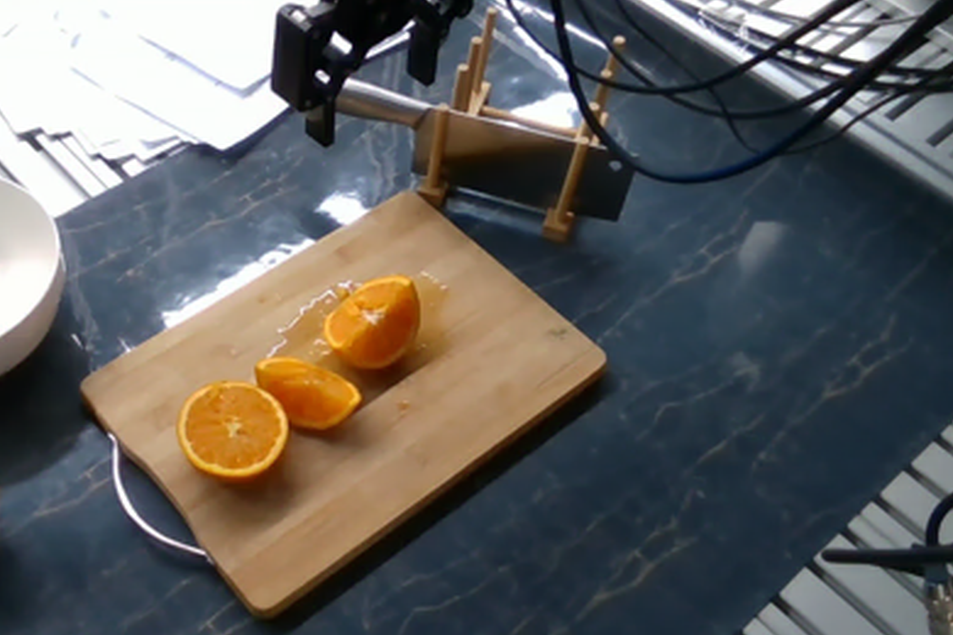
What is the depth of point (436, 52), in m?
0.742
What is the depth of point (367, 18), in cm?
66.8
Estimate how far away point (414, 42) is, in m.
0.752
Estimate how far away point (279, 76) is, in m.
0.680
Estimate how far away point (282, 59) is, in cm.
67.0
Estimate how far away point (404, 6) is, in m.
0.688
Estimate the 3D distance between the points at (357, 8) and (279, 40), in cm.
4.9
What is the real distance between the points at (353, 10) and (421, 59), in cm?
10.8
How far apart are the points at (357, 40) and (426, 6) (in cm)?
5.5
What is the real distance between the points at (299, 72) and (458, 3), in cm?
13.3
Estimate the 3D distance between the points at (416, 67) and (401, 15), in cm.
7.4
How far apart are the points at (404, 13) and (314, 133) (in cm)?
9.2
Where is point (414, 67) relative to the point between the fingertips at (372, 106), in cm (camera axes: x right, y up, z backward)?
2.9, 3.0, -1.5
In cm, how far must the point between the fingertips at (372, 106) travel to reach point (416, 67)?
4.4
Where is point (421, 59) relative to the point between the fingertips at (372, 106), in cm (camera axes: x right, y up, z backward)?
3.3, 3.2, -0.5
